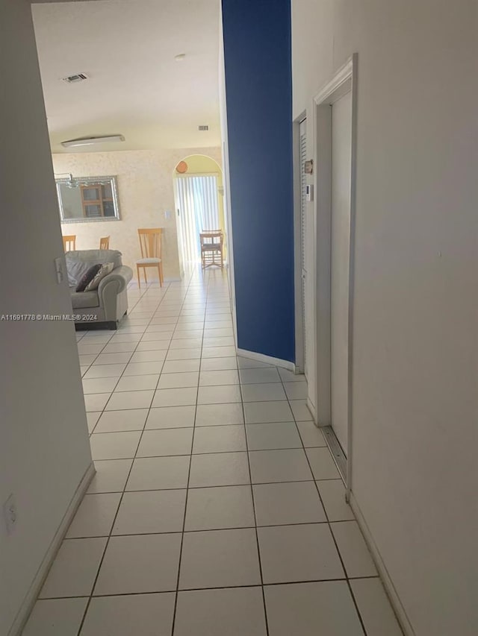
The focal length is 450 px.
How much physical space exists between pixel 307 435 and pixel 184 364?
167 centimetres

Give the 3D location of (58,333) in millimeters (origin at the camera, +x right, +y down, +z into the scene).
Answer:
(-872, 76, 2193)

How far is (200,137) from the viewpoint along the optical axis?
847cm

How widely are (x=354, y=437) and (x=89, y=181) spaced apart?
25.0 feet

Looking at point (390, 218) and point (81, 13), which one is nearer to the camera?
point (390, 218)

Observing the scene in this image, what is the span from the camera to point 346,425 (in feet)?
7.45

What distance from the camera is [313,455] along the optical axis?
2619 mm

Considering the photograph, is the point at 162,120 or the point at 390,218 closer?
the point at 390,218

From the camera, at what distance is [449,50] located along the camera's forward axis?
3.42 ft

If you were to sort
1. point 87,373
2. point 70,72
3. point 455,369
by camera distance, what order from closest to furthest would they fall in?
point 455,369 < point 87,373 < point 70,72

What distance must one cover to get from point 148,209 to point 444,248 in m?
7.81

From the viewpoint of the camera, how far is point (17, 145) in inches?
72.4

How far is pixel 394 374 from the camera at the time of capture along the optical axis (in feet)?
4.99

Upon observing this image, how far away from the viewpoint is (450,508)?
3.79 feet

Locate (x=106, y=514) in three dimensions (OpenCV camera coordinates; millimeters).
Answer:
(-650, 966, 2223)

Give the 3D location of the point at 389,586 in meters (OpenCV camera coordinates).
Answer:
(0.56, 1.00, 1.68)

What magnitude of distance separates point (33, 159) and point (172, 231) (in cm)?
657

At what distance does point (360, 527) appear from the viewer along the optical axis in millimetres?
2033

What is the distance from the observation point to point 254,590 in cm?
176

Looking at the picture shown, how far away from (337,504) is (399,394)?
38.3 inches

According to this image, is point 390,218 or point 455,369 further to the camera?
point 390,218

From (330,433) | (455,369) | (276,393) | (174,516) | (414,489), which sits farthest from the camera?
(276,393)

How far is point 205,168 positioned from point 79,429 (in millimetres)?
9347
